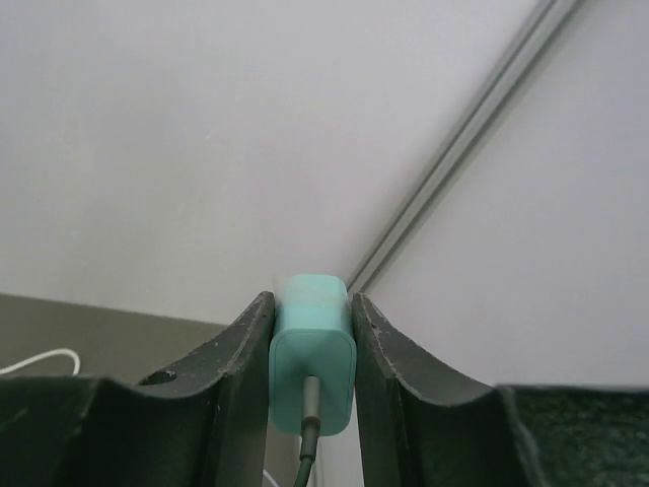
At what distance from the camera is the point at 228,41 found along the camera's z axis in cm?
38.4

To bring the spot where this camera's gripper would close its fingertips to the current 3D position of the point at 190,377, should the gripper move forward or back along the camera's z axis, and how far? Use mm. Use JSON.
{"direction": "back", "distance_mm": 79}

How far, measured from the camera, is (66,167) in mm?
466

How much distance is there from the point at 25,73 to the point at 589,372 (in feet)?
1.862

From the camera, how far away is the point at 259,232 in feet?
1.885

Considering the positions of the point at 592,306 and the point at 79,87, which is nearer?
the point at 592,306

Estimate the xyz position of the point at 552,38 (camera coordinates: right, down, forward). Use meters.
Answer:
(0.236, -0.216, 0.407)

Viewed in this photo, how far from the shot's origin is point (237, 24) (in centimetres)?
37.4

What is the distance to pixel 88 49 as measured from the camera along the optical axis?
0.377m

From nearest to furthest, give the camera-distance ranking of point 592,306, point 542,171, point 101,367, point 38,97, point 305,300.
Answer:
1. point 305,300
2. point 592,306
3. point 542,171
4. point 38,97
5. point 101,367

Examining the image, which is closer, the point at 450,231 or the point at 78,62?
the point at 78,62

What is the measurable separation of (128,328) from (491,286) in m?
0.572

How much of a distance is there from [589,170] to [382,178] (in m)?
0.241

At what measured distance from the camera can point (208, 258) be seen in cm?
60.4

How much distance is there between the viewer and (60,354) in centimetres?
59.4

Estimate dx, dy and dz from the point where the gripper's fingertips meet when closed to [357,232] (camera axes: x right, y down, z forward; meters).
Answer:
(0.053, -0.041, 0.442)

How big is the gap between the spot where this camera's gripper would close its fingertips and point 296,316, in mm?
31

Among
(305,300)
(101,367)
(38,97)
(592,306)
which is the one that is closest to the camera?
(305,300)

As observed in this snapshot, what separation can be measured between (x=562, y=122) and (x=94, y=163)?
0.505m

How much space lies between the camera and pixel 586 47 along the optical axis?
0.364 m

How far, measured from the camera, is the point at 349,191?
531 mm

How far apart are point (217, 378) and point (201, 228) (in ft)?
1.688

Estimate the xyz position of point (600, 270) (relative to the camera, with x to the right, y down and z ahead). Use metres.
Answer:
(0.215, 0.018, 0.306)

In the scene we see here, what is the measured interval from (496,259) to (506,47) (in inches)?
9.02

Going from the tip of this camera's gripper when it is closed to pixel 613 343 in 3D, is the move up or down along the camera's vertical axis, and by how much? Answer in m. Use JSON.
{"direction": "down", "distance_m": 0.050}

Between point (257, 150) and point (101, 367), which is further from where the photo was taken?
point (101, 367)

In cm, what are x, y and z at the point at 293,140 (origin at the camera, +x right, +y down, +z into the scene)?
(-3.6, -12.6, 47.0)
